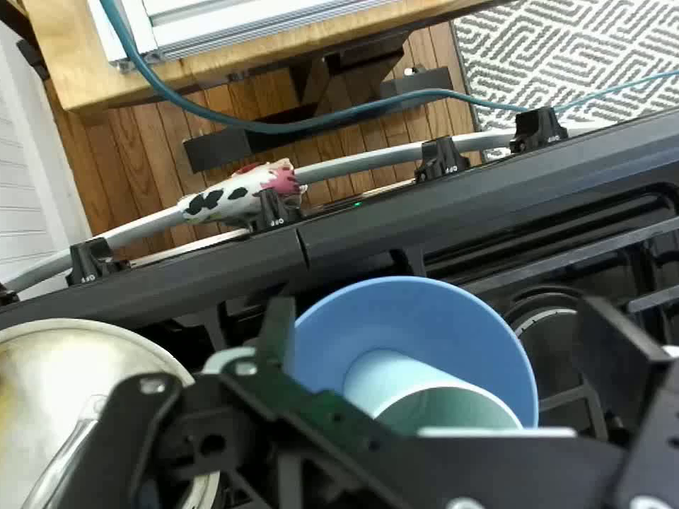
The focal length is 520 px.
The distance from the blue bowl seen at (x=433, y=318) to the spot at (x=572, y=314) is one hundred fifteen millimetres.
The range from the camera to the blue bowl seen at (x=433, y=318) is three hundred forty-two millimetres.
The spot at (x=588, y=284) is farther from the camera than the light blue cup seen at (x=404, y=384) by one hundred fifty-nine millimetres.
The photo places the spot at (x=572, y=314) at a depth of three hundred eighty millimetres.
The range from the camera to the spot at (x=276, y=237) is three hundred forty-nine millimetres.
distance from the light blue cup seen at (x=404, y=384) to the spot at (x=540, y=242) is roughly two hundred two millimetres
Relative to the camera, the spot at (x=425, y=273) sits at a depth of three hundred sixty-six millimetres.
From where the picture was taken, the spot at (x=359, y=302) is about three hundred twenty-nine millimetres away.
